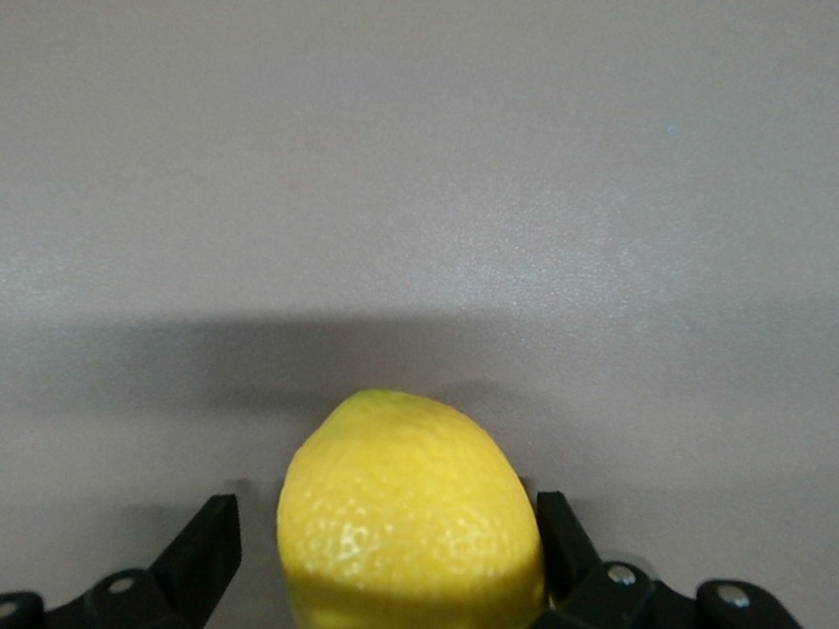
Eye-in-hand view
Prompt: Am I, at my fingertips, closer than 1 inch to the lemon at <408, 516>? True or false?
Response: False

